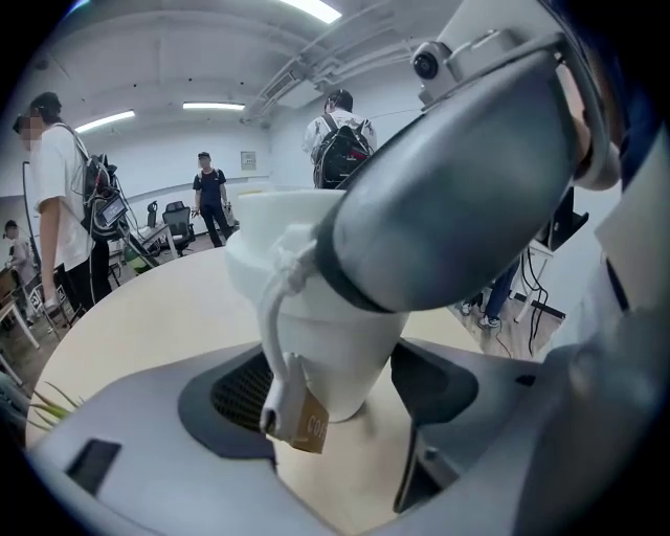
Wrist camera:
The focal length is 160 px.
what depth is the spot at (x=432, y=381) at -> ~0.05 metres
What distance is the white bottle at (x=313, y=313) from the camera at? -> ~0.04 metres
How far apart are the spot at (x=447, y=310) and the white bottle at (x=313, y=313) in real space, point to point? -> ~0.31 metres
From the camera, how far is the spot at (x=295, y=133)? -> ~3.08 metres
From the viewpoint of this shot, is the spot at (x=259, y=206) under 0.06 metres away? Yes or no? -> yes
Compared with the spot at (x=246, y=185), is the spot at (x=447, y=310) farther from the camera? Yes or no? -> no
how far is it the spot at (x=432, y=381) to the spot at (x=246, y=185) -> ~5.09 metres
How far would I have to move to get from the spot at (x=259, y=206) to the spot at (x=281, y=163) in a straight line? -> ~4.87 metres
